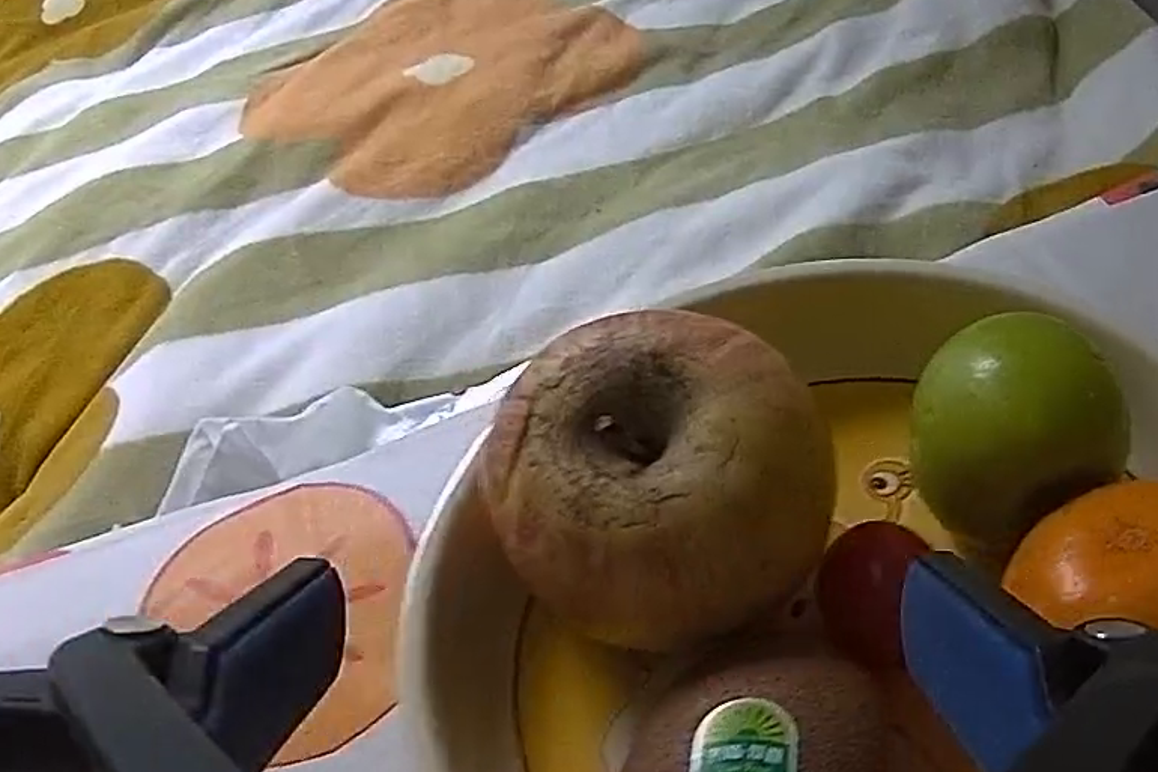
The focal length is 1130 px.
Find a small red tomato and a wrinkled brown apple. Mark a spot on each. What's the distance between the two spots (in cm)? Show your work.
Small red tomato: at (862, 572), depth ~ 21.8 cm
Wrinkled brown apple: at (653, 471), depth ~ 21.7 cm
Offset across the image ~ 4.7 cm
Depth offset = 21.8 - 21.7 = 0.1 cm
Distance = sqrt(offset across the image**2 + depth offset**2) = sqrt(4.7**2 + 0.1**2) = 4.7 cm
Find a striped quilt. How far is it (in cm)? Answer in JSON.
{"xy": [378, 118], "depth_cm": 76.7}
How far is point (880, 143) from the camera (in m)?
0.680
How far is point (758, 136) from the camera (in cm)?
71.1
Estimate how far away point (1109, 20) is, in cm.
70.8
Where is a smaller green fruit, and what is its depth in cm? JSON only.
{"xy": [1020, 423], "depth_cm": 23.2}
